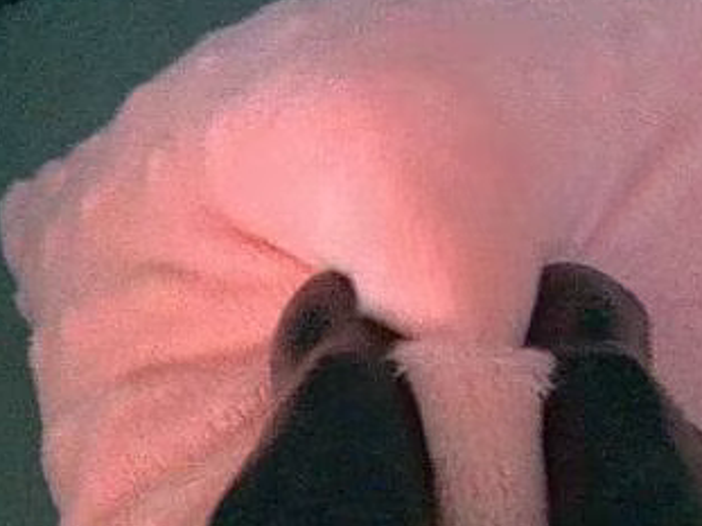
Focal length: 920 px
which nearer the surface at [71, 504] or the surface at [468, 272]: The surface at [468, 272]
which nearer the surface at [202, 427] or the surface at [125, 269]: The surface at [202, 427]
which nearer the surface at [475, 224] or the surface at [687, 430]: The surface at [687, 430]
the surface at [195, 68] depth (from camera): 5.1 inches
3D dist the surface at [687, 430] to the surface at [202, 427]: 2.4 inches
the surface at [468, 272] distance from the surface at [71, 504]: 2.7 inches
